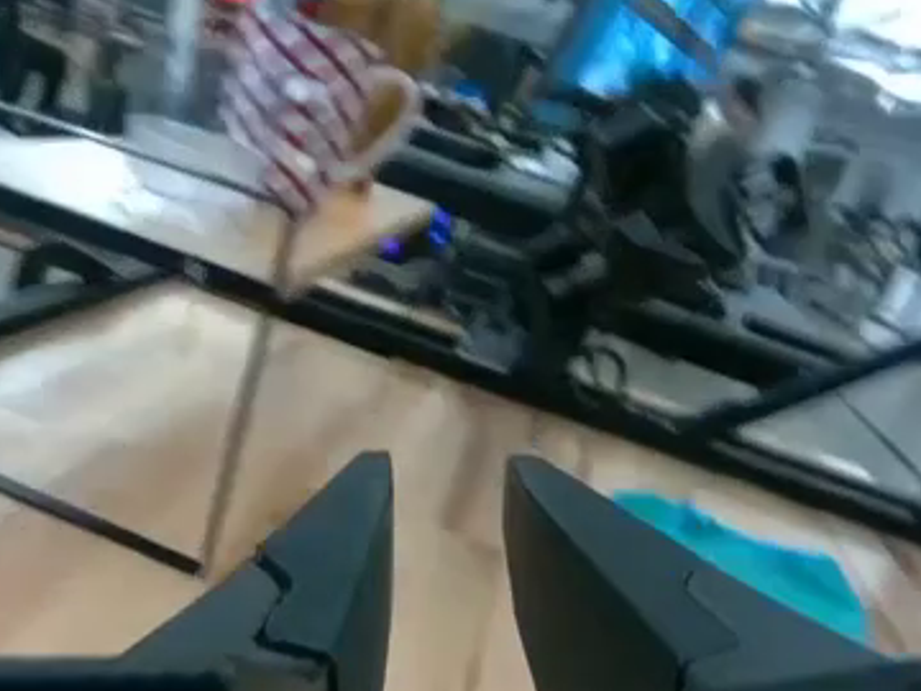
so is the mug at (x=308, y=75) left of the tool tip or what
yep
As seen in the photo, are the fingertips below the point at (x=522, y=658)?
nope
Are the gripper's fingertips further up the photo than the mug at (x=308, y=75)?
nope
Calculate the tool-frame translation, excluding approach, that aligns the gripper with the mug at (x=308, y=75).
left by 5.0 cm, up by 3.8 cm
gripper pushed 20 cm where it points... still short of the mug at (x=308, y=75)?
yep
